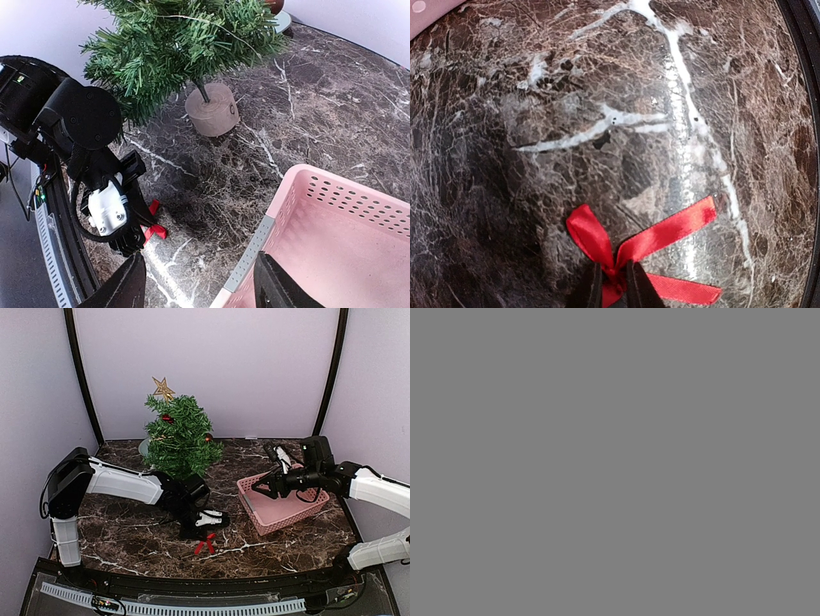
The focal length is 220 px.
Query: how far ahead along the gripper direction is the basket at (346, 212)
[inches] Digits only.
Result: 4.2
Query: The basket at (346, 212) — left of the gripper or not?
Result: no
